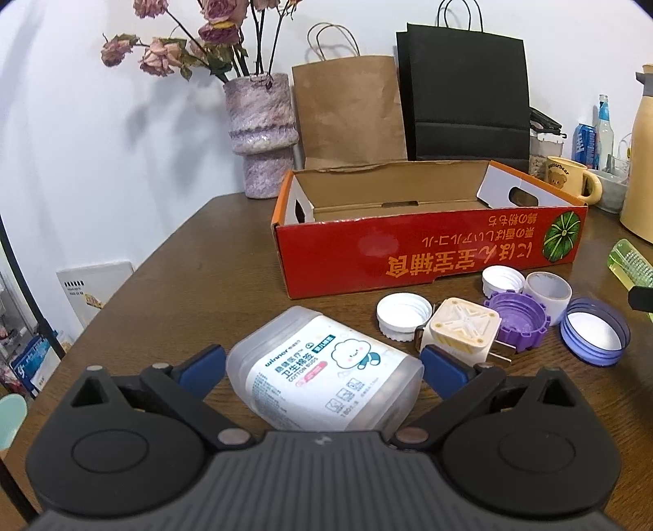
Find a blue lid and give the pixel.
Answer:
(594, 335)

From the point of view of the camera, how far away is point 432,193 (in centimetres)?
45.6

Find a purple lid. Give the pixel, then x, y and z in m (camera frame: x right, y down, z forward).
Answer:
(516, 323), at (0.143, 0.037, 0.191)

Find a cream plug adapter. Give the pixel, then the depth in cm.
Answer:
[461, 327], 16.9 cm

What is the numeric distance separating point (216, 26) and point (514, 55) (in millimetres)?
545

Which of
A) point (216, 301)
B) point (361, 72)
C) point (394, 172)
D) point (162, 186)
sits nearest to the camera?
point (216, 301)

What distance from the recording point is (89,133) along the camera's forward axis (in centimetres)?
59.4

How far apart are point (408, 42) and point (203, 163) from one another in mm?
521

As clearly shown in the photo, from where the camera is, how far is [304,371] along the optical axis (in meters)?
0.132

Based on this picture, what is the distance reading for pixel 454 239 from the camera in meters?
0.245

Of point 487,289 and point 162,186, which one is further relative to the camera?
point 162,186

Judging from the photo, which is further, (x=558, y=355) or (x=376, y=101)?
(x=376, y=101)

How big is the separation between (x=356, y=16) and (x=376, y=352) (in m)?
0.669

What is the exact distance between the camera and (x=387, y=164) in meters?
0.431

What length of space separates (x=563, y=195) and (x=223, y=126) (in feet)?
2.159

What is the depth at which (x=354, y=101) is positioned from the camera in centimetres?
52.0

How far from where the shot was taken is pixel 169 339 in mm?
237

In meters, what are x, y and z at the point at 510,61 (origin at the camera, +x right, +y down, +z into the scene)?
(0.364, -0.412, 0.403)

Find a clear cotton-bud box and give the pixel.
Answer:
(322, 380)

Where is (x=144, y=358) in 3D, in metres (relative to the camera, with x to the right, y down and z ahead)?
(-0.150, 0.071, 0.217)

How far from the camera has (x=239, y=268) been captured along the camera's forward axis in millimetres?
337
